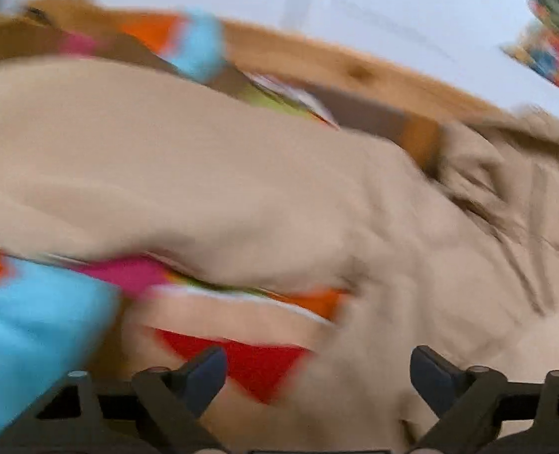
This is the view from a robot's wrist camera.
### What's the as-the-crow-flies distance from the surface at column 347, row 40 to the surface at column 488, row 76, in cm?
About 24.3 cm, straight-line.

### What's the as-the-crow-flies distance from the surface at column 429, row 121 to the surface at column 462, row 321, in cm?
About 31.5 cm, straight-line.

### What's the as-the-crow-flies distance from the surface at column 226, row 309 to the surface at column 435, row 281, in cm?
About 19.6 cm, straight-line.

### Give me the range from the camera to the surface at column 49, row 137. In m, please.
The surface at column 49, row 137 sits about 0.202 m away.

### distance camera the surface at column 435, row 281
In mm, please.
331 mm from the camera.

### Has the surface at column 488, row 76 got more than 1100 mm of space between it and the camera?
No

